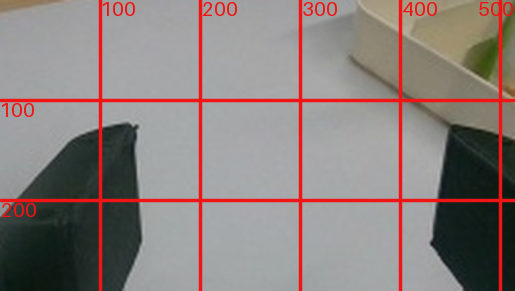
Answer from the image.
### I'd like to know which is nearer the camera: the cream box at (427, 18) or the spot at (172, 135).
The spot at (172, 135)

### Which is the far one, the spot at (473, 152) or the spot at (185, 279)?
The spot at (185, 279)

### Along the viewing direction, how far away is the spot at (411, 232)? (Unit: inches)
12.8in

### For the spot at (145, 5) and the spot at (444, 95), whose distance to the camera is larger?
The spot at (145, 5)

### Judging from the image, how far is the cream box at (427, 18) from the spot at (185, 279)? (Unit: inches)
11.1in

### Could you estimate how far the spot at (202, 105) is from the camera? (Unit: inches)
15.3in

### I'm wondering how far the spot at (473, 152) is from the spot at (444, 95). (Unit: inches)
12.9in

